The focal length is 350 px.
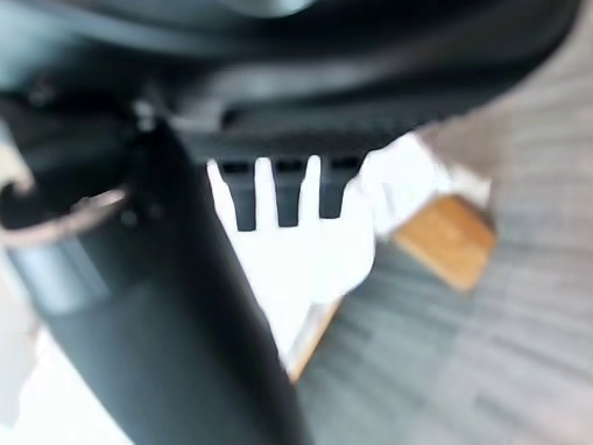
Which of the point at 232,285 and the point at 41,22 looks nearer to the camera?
the point at 41,22

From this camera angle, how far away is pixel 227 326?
6.5 centimetres

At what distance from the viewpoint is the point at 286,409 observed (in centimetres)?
7.5

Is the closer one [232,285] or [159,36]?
[159,36]

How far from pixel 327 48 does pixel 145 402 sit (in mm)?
65

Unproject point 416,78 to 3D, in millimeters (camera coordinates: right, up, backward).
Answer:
(20, 24, -58)

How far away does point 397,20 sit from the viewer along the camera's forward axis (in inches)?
1.97

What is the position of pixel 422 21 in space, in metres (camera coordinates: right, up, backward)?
(0.018, 0.029, -0.050)

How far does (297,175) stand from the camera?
14.6 cm

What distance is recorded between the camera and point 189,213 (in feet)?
0.201

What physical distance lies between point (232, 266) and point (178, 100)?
3.2 centimetres

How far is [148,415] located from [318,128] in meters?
0.062

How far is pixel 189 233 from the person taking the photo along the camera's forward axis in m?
0.061

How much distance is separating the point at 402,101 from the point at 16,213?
2.55 inches

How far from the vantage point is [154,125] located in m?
0.059

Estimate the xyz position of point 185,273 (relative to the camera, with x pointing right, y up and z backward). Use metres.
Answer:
(-0.019, -0.009, -0.060)

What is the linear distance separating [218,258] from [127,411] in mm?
30

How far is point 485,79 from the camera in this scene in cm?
6.0

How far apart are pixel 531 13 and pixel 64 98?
0.240 feet

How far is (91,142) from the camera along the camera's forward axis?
0.054 meters
